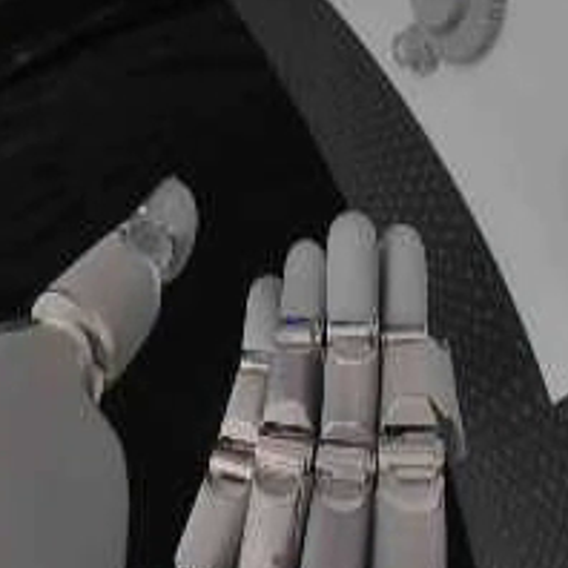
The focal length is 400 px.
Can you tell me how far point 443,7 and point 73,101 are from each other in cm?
115.8

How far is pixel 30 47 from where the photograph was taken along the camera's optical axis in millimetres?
1071

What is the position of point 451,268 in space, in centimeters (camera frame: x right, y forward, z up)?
(10.9, 24.7, 1.0)

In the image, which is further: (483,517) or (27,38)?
(27,38)

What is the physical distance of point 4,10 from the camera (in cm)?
93.3

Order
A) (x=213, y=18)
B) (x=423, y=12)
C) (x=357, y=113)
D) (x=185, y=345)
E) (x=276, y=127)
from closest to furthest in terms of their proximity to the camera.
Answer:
(x=423, y=12), (x=357, y=113), (x=185, y=345), (x=276, y=127), (x=213, y=18)

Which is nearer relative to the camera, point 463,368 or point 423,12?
point 423,12

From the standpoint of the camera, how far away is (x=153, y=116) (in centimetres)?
97.4

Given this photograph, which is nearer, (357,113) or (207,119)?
(357,113)

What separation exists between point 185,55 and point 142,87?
0.540ft

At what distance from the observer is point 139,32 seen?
3.874 feet

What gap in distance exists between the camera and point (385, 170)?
306 millimetres

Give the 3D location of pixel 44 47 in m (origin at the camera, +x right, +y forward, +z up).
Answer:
(-0.771, 1.098, 0.709)

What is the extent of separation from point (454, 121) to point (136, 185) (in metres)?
0.792

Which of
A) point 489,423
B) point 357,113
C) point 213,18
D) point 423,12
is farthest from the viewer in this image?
point 213,18

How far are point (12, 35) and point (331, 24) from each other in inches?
49.55

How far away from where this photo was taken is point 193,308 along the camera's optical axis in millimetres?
656

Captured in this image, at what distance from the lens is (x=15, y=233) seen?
794 millimetres

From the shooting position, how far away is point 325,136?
1.350 feet

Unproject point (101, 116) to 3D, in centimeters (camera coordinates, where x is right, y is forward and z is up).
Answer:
(-48.7, 98.4, 40.0)

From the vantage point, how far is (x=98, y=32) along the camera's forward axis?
1.168m

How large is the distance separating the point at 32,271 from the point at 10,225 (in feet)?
0.554

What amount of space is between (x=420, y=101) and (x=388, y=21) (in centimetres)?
4.7
